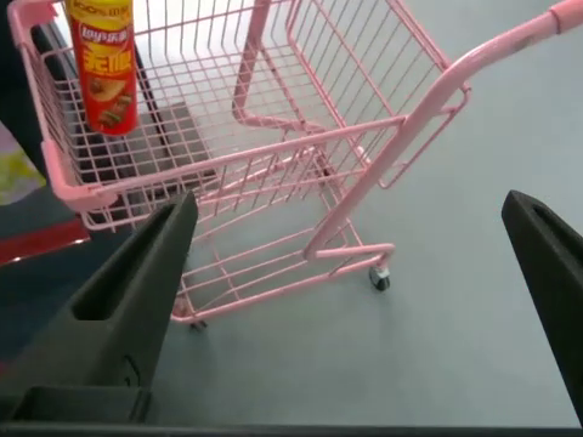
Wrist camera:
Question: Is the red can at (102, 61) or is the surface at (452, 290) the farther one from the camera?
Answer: the surface at (452, 290)

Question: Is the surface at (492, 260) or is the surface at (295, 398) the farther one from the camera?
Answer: the surface at (492, 260)

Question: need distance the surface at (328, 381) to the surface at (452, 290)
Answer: 46.0 cm

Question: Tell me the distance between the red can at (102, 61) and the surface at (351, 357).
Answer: 89.5 cm

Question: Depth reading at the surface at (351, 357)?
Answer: 106.5 cm

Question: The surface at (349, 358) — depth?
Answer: 106.3 cm

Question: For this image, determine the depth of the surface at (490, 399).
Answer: 104.8 cm

